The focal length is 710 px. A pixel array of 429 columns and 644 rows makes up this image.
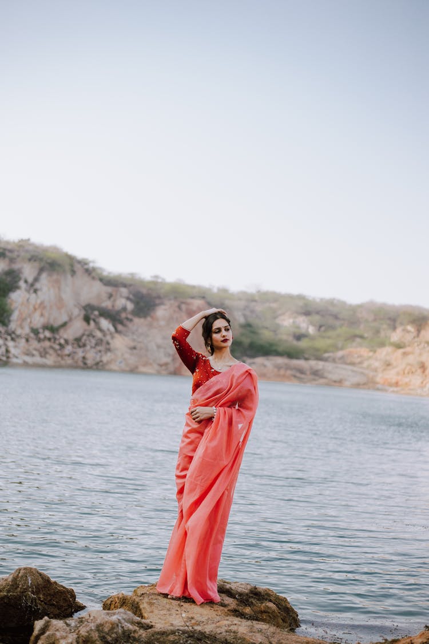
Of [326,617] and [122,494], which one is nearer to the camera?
[326,617]

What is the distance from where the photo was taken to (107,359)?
58.1 m

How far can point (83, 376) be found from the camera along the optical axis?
4675cm

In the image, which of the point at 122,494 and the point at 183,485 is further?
the point at 122,494

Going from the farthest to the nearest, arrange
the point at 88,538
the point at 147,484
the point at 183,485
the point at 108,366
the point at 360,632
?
the point at 108,366
the point at 147,484
the point at 88,538
the point at 360,632
the point at 183,485

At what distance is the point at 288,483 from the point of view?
1269 centimetres

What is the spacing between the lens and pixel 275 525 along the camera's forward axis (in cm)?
895

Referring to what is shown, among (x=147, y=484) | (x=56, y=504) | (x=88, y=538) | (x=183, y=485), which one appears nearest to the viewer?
(x=183, y=485)

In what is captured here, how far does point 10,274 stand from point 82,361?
8.77 metres

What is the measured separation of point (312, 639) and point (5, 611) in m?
1.95

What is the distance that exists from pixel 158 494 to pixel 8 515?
110 inches

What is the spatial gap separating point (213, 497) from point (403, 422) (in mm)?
28516

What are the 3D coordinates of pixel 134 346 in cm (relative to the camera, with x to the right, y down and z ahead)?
(-693, 207, 6081)

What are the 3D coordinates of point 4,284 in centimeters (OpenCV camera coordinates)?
(-1551, -279, 5216)

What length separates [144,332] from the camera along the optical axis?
62.0 meters

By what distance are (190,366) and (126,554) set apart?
3.10m

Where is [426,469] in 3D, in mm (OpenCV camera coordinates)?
(4870, 3378, 16203)

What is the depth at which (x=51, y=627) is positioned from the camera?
3.78 metres

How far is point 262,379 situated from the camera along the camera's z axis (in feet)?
236

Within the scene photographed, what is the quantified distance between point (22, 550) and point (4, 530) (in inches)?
29.1

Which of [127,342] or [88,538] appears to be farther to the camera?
[127,342]

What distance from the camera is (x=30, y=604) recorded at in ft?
15.1

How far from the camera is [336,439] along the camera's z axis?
2238 cm
